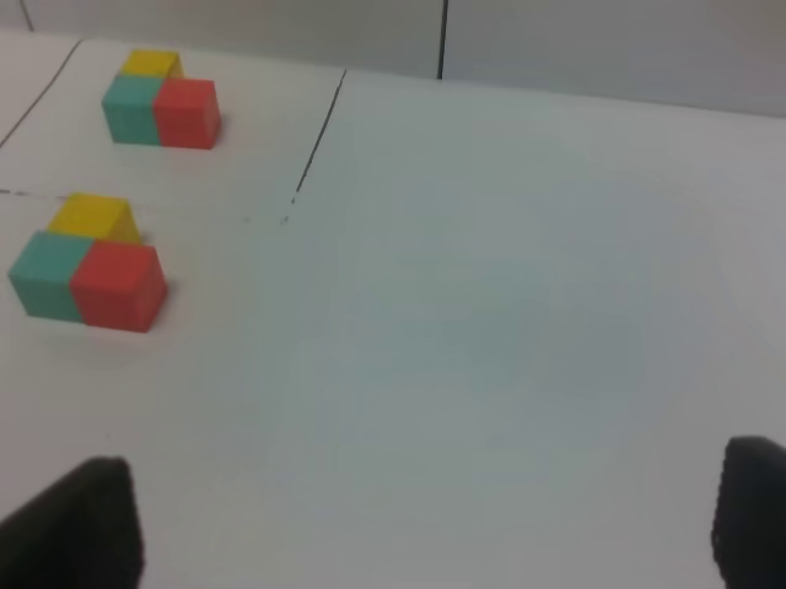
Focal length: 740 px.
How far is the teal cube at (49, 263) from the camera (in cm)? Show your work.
True size ~ 5.2 cm
Edges: (42, 317), (54, 233)
Size in the image = sqrt((54 - 42)**2 + (317 - 233)**2) = 85 px
Distance from the camera = focal length * true size / size in the image = 740 * 5.2 / 85 = 45.3 cm
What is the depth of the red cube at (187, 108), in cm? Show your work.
True size ~ 5.1 cm
Edges: (187, 79), (187, 146)
Size in the image = 146 - 79 = 67 px
Distance from the camera = focal length * true size / size in the image = 740 * 5.1 / 67 = 56.3 cm
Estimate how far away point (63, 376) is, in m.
0.435
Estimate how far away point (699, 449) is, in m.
0.412
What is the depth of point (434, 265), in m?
0.507
